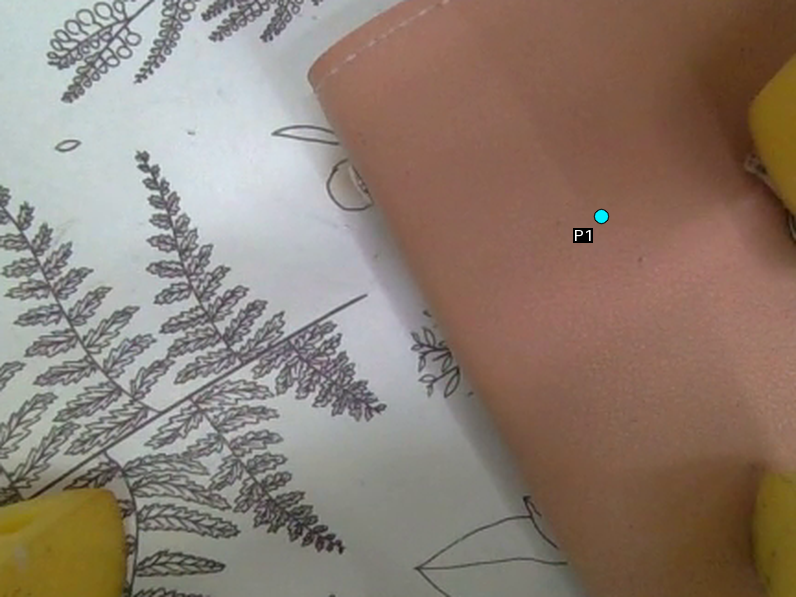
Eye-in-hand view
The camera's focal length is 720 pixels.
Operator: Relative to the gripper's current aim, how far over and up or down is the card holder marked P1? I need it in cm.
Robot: 2.1 to the right; 3.5 up
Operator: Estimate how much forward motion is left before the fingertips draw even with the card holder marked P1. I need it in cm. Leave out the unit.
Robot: 1.7
